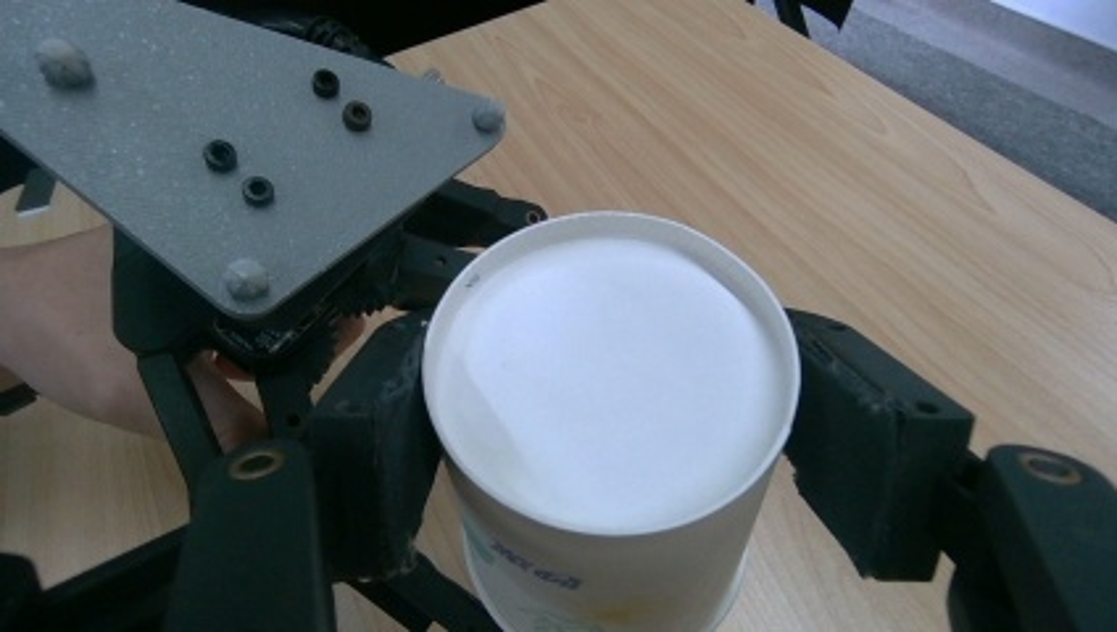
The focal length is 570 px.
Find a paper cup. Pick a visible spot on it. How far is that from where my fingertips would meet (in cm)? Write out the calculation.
Where the fingertips would meet: at (602, 349), depth ≈ 11.2 cm
Paper cup: at (609, 359), depth ≈ 8.2 cm
Forward = object depth - fingertip depth = 8.2 - 11.2 = -3.0 cm
Right of the fingertips ≈ -0.1 cm
Down from the fingertips ≈ 0.0 cm
Straight-line distance = √(forward² + right² + down²) = √((-3.0)² + (-0.1)² + 0.0²) = 3.0 cm
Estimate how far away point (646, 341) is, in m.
0.083
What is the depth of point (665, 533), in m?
0.067
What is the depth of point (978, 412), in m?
0.265
